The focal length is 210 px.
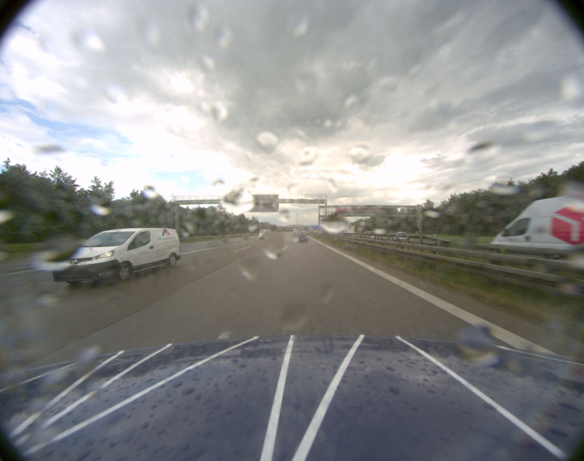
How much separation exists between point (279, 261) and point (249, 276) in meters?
3.72

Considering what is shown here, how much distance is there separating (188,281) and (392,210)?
5677cm

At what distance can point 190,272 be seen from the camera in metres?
8.87

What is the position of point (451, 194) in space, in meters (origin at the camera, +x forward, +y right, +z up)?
(76.05, 58.74, 14.24)

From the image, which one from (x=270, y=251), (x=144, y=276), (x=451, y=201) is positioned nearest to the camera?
(x=144, y=276)

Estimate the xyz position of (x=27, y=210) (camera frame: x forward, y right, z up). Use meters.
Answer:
(24.20, -31.36, 2.62)

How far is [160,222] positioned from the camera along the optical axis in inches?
1649

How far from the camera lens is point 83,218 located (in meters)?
29.3

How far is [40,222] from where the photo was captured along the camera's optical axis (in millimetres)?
23758

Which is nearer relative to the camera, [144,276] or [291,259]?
[144,276]

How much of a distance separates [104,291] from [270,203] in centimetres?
3486

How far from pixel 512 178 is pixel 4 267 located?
261 ft

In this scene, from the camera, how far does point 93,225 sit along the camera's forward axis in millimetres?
27893

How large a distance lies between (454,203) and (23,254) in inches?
3317

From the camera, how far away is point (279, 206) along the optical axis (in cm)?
4124

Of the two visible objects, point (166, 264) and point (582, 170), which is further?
point (582, 170)

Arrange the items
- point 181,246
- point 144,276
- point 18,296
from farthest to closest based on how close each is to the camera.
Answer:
1. point 181,246
2. point 144,276
3. point 18,296

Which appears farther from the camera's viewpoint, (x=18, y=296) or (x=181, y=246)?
(x=181, y=246)

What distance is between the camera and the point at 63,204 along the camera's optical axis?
26947 millimetres

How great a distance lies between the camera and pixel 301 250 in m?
16.5

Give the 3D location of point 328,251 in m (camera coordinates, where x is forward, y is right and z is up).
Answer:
(15.42, 2.63, -1.37)

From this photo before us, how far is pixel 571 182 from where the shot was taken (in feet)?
112

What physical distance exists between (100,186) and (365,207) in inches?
2197
